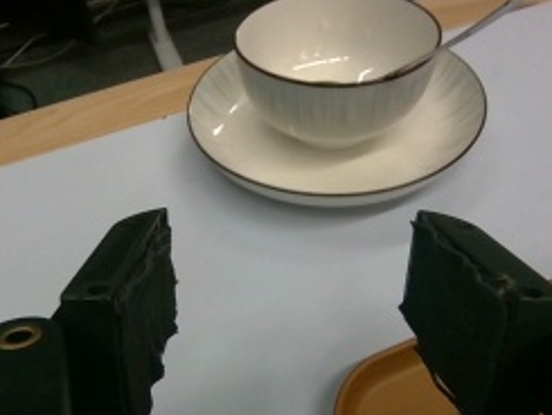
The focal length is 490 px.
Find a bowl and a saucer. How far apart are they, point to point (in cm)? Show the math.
Bowl: pixel (323, 39), depth ~ 31.8 cm
Saucer: pixel (296, 172), depth ~ 29.8 cm
Offset across the image ~ 9.1 cm
Depth offset = 31.8 - 29.8 = 2.0 cm
Straight-line distance = sqrt(offset across the image**2 + depth offset**2) = sqrt(9.1**2 + 2.0**2) = 9.3 cm
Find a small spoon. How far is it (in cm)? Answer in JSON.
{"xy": [503, 12], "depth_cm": 42.1}
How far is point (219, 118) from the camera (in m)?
0.32
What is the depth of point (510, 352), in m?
0.07
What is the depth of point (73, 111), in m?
0.42
